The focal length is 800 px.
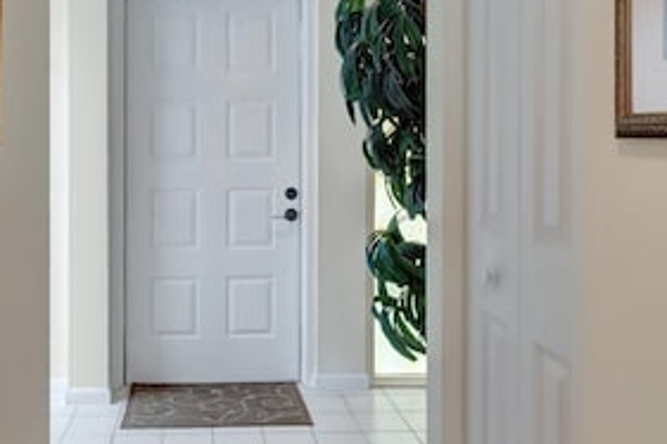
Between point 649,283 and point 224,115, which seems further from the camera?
point 224,115

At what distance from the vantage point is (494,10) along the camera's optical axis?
1.88 meters

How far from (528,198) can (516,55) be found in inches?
12.2

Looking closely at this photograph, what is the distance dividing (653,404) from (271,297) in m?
3.31

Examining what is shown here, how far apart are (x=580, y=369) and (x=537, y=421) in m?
0.43

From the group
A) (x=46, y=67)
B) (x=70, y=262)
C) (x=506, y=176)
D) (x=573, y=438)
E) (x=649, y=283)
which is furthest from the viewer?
(x=70, y=262)

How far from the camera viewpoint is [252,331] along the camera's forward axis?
14.3ft

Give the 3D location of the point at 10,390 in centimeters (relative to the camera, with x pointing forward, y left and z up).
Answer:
(218, 90, -47)

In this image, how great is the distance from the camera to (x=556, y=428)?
65.3 inches

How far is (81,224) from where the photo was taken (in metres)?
3.83

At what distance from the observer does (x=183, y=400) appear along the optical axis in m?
4.06

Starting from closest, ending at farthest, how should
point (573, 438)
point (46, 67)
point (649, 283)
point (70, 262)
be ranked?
point (649, 283)
point (573, 438)
point (46, 67)
point (70, 262)

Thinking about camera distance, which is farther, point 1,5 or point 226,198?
point 226,198

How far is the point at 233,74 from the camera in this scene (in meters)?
4.16

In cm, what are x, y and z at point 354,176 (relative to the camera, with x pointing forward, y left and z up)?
(418, -9, 24)

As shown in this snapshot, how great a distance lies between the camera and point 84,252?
384 cm

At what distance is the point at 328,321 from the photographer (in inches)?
168

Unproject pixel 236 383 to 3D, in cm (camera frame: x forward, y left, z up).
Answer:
(433, 53, -84)

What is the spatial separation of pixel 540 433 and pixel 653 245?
2.35ft

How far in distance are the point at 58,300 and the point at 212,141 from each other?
1187 millimetres

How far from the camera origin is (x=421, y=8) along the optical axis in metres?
2.73

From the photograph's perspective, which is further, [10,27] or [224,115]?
[224,115]

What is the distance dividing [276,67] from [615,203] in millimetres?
3164
